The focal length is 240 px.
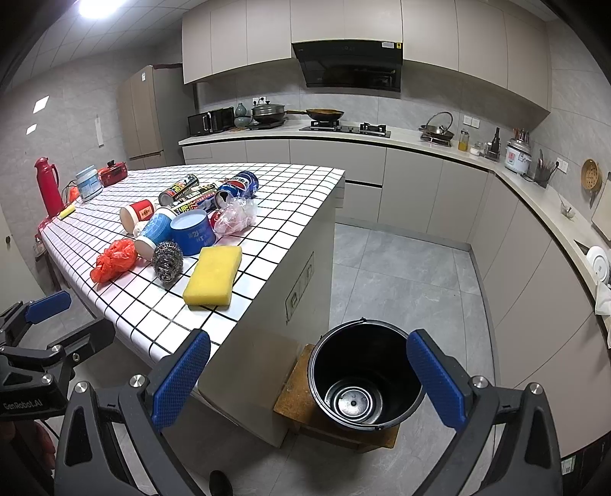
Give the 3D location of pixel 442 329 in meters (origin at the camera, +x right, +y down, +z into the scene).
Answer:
(0.807, 0.399, 1.198)

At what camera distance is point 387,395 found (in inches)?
21.35

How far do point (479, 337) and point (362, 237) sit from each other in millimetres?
1218

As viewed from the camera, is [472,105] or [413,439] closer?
[413,439]

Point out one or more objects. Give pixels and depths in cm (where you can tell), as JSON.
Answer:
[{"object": "black bucket", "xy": [365, 376], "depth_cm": 59.9}, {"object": "red thermos", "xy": [48, 187]}]

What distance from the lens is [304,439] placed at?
80.8cm

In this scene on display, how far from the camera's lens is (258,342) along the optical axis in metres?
0.36

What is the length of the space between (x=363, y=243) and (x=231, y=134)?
61.48 inches

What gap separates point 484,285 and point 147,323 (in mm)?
1818

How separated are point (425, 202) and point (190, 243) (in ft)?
5.82

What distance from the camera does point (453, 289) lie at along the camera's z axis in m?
1.44

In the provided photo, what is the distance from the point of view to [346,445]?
74.3 cm

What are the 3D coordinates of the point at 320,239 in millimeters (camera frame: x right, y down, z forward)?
(34, -65, 650)

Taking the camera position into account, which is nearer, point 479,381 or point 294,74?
point 479,381

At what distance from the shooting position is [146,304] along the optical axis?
0.920ft

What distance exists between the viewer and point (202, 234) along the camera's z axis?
36.2 centimetres

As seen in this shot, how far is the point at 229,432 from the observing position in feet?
2.69

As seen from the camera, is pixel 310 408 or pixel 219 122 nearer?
pixel 310 408
